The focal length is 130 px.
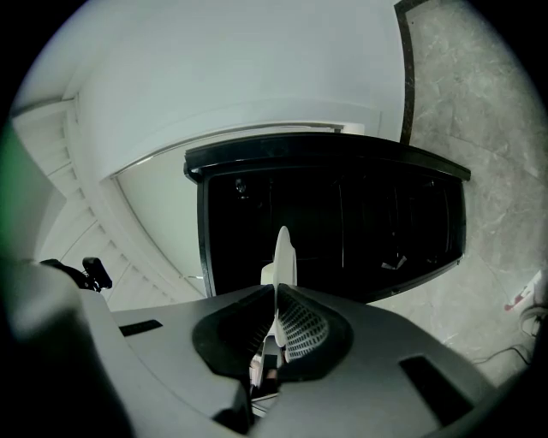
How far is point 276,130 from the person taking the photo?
737 mm

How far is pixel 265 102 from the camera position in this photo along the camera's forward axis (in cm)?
49.0

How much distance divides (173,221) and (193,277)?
1148 mm

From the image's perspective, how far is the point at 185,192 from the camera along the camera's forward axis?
100.5 cm

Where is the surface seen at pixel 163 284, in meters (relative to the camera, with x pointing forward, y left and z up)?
(1.542, 1.836, -1.046)

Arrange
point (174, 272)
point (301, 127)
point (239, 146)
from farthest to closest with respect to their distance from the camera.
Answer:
point (174, 272) → point (301, 127) → point (239, 146)

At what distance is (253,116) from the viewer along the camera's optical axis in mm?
530

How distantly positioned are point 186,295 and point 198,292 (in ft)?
0.909

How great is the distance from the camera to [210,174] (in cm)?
28.9

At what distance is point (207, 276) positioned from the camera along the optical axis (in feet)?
0.935

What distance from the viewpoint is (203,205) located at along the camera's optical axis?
0.961ft

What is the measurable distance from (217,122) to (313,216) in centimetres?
68.0

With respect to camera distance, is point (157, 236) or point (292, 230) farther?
point (157, 236)

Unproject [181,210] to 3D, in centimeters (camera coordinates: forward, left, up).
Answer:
(110.9, 95.4, 9.2)

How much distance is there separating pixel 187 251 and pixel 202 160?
5.425 feet

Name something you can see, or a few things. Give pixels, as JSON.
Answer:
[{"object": "plate", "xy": [282, 246]}]

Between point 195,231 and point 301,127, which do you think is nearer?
point 301,127

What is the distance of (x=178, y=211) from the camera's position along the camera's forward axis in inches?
43.85
